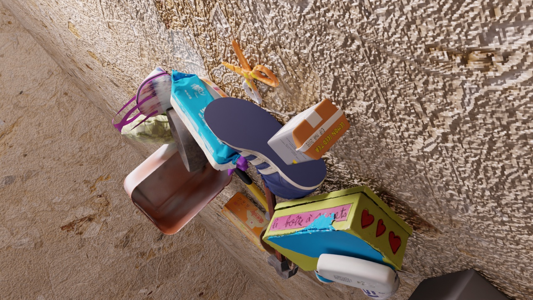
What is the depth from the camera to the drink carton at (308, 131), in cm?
52.8
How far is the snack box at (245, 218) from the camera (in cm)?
121.9
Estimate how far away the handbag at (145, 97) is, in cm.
89.0
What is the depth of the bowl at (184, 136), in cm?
92.2
